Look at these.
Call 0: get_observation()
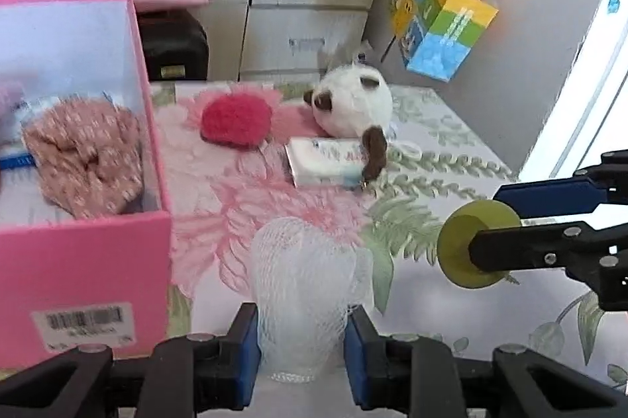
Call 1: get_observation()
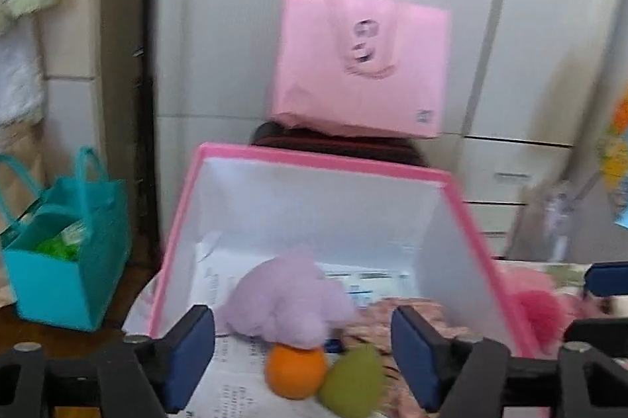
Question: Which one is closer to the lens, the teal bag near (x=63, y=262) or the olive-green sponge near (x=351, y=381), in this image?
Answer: olive-green sponge

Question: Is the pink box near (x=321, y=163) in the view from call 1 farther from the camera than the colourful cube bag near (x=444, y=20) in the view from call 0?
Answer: Nope

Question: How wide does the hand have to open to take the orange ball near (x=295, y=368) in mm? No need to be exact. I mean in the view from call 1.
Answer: 40

